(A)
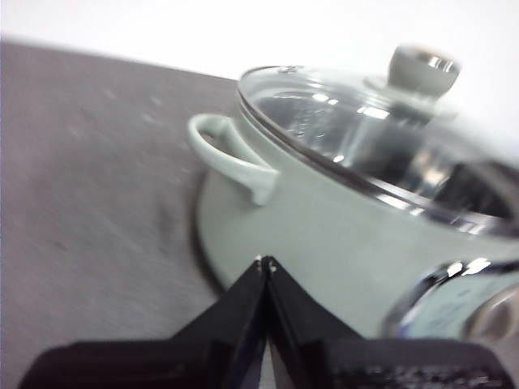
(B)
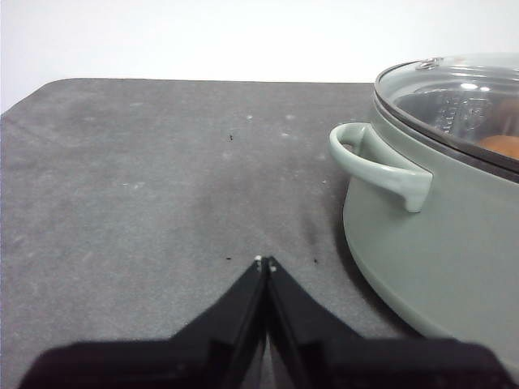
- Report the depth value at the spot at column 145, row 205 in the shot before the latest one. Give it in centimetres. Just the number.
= 34.6
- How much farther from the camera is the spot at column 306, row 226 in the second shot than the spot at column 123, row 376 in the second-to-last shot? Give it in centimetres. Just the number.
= 30.0
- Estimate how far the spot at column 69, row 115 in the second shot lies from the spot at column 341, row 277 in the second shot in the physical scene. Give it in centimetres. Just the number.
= 48.9
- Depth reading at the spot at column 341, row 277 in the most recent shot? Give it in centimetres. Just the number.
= 29.8
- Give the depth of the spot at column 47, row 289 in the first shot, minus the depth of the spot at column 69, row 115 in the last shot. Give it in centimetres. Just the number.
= -32.3
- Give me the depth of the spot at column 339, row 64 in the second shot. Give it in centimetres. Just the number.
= 74.3
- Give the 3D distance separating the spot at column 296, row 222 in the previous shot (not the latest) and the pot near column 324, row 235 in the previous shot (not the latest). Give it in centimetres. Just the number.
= 1.7
